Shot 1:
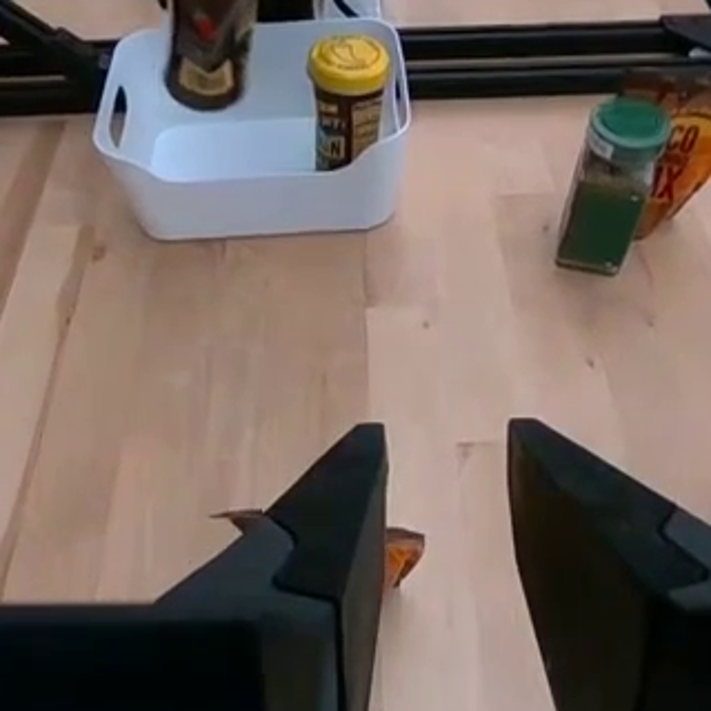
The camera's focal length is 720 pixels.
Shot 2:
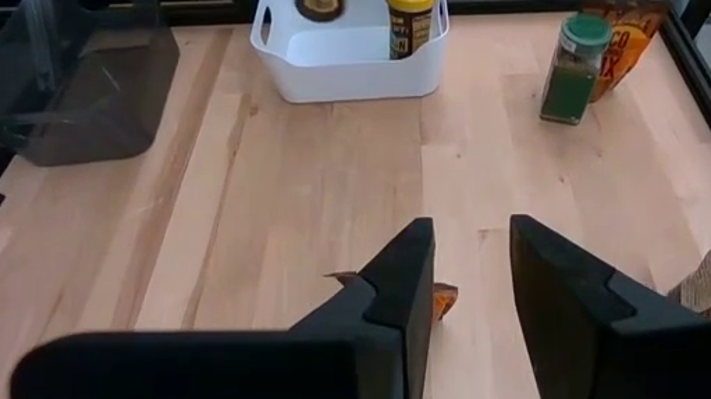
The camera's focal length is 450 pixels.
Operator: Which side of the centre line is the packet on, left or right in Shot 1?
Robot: right
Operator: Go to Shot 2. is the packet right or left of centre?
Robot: right
